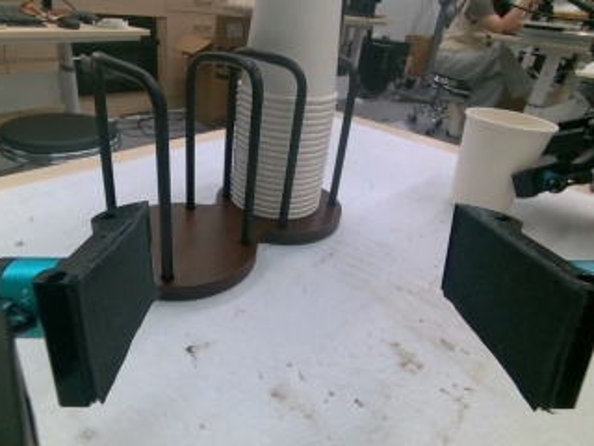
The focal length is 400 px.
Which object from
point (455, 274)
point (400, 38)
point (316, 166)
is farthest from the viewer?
point (400, 38)

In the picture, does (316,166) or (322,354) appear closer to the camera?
(322,354)

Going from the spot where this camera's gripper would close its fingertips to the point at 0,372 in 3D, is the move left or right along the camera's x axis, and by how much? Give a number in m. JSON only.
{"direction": "left", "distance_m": 0.039}

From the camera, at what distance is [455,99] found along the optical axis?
313.3cm

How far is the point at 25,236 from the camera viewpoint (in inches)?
10.69

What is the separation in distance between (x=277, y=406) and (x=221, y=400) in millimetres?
26

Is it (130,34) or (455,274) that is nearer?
(455,274)

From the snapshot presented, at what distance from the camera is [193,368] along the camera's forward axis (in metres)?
0.197

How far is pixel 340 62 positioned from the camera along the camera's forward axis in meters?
0.312

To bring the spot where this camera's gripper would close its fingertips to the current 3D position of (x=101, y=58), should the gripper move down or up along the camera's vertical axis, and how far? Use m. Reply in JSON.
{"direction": "up", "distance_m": 0.089}

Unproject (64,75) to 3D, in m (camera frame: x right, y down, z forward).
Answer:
(-1.035, -0.656, 1.702)

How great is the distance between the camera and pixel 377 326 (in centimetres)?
24.6

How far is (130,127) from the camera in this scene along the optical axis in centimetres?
241.5

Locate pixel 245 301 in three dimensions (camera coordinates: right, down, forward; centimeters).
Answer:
(-3.2, 4.9, 24.7)

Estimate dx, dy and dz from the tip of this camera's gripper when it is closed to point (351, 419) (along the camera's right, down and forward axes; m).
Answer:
(0.025, 0.083, 0.073)

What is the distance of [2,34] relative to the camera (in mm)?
1118

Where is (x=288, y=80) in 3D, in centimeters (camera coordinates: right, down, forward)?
(-0.6, -9.5, 27.0)

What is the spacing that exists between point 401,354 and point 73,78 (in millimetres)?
1971

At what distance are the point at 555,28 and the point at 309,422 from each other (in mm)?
1718

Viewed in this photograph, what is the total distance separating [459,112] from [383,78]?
87.2 centimetres

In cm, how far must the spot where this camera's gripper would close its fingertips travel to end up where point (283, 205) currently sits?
18.5

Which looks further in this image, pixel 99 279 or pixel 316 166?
pixel 316 166

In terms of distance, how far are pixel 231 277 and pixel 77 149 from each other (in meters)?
0.947

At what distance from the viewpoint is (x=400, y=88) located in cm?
385.1

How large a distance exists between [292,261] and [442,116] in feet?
11.127

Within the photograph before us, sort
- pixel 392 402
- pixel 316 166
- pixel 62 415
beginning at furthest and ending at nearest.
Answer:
pixel 316 166 → pixel 392 402 → pixel 62 415

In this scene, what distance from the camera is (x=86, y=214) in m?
0.309
